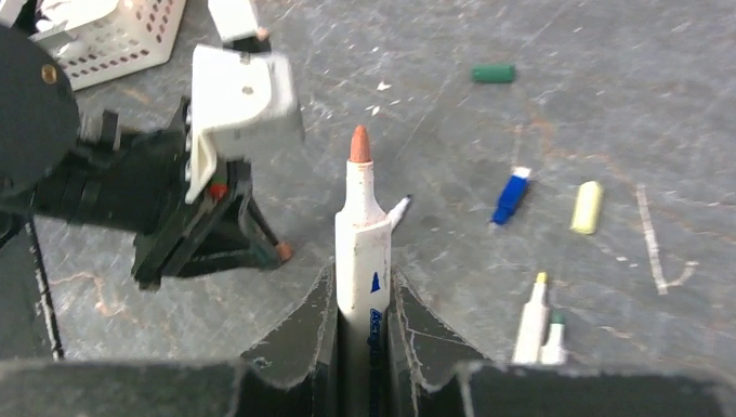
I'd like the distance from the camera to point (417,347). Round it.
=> 0.08 m
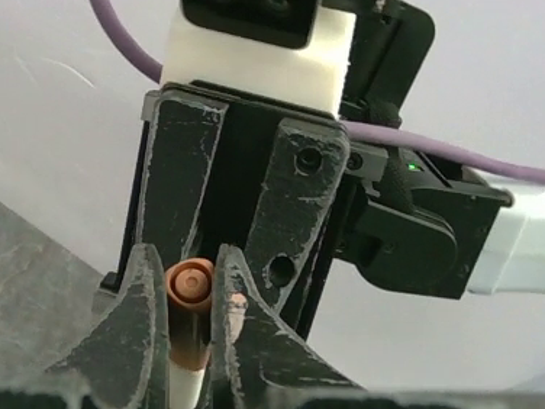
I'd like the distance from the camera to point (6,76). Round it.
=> 0.67 m
